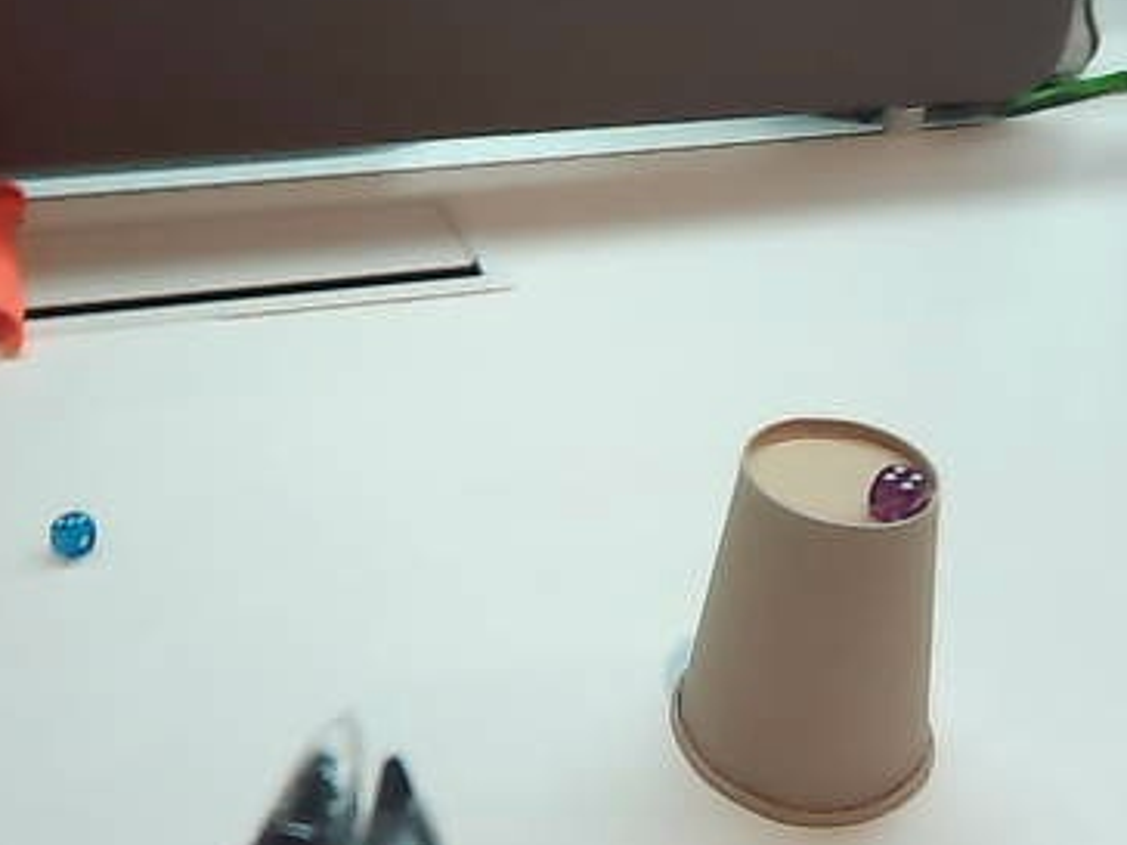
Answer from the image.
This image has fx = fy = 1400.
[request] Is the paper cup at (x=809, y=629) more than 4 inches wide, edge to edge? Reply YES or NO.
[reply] NO
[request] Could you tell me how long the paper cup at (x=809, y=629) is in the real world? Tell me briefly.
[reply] Measured along its longest side, the paper cup at (x=809, y=629) is about 4.4 inches.
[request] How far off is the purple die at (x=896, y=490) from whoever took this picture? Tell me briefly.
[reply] The distance from the camera to the purple die at (x=896, y=490) is 14.5 inches.
